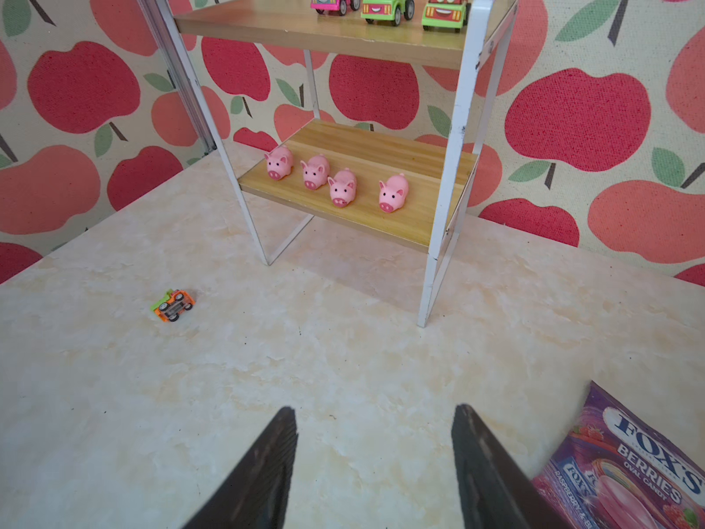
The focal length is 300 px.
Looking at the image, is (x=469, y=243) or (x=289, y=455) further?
(x=469, y=243)

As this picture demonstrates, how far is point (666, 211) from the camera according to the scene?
421 mm

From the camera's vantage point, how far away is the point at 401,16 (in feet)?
0.782

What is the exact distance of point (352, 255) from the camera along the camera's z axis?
536mm

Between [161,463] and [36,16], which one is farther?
[36,16]

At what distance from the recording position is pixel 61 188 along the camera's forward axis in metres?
0.629

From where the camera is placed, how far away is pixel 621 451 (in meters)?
0.294

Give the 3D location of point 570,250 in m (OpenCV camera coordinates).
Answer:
(0.389, -0.024, 0.499)

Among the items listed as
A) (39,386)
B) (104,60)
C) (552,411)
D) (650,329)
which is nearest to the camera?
(552,411)

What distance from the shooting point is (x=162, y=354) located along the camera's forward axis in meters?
0.447

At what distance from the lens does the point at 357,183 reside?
39.4 centimetres

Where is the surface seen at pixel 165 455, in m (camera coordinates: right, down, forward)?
(-0.214, 0.204, 0.367)

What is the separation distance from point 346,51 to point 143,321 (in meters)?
0.474

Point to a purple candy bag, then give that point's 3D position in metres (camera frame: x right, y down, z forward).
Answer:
(633, 472), at (0.279, 0.193, 0.282)

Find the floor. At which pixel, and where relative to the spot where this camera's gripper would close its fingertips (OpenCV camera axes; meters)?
(326,379), offset (-0.039, 0.095, 0.306)

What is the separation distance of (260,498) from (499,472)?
0.054 metres

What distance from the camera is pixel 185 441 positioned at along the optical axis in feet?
1.224

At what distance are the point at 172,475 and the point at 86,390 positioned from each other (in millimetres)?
178

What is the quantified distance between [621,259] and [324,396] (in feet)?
1.831
